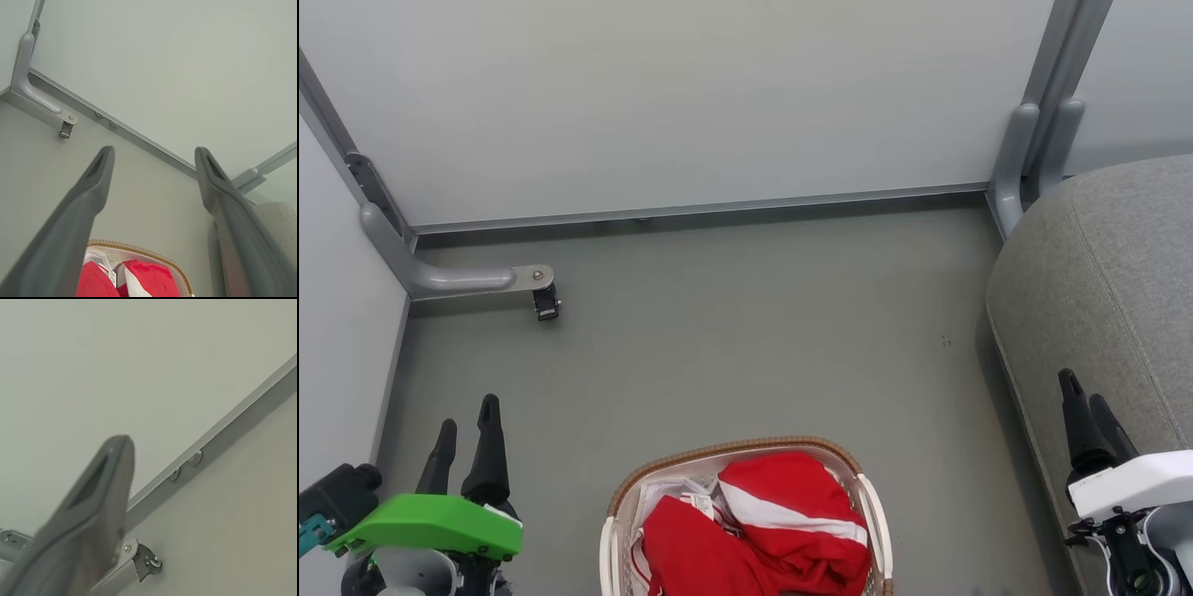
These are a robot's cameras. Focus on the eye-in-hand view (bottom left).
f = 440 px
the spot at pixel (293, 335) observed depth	70.3 cm
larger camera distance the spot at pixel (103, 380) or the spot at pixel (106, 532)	the spot at pixel (103, 380)
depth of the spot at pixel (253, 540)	71.9 cm
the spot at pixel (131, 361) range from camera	73.2 cm
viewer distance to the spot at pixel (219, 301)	66.5 cm
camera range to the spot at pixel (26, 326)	68.9 cm
